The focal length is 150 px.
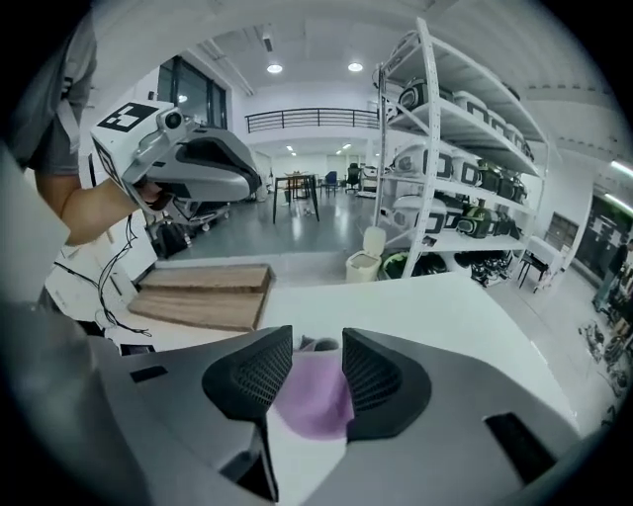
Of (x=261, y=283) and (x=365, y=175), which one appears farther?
(x=365, y=175)

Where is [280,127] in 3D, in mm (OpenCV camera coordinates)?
(-1508, -5313, 5001)

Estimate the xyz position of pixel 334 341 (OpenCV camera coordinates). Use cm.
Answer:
(3.2, 15.1, 24.1)

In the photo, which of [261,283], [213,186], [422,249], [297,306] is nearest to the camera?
[213,186]

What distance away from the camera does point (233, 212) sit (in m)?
3.199

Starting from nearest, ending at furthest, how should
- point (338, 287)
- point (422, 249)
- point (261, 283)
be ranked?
1. point (338, 287)
2. point (422, 249)
3. point (261, 283)

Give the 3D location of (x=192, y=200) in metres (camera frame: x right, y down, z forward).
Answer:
(-0.110, -0.049, 0.106)

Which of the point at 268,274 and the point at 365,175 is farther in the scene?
the point at 365,175

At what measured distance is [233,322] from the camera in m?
1.009

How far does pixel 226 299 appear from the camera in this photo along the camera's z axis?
3.909 ft

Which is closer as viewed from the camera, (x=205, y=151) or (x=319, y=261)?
(x=205, y=151)

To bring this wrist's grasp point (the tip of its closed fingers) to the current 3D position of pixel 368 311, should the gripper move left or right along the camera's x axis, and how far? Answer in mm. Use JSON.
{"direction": "right", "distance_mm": 114}

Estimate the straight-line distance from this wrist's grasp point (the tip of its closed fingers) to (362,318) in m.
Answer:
0.210

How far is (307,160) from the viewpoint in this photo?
585.9 cm

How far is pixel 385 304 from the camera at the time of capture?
0.996 ft

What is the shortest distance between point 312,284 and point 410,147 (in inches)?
53.99

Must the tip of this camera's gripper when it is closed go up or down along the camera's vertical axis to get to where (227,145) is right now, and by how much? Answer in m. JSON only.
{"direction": "up", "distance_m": 0.159}

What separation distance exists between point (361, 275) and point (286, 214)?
2127 mm

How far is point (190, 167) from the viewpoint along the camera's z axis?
0.095m

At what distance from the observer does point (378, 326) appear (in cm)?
25.8

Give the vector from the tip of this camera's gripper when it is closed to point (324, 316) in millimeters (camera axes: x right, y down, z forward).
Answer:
(23, 70, 182)

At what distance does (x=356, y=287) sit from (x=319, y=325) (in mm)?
141

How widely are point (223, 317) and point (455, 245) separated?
1803 mm

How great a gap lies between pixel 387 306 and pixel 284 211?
2.964 m

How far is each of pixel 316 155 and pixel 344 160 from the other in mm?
1234

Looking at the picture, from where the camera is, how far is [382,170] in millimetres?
1036

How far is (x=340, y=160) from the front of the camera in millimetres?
5887
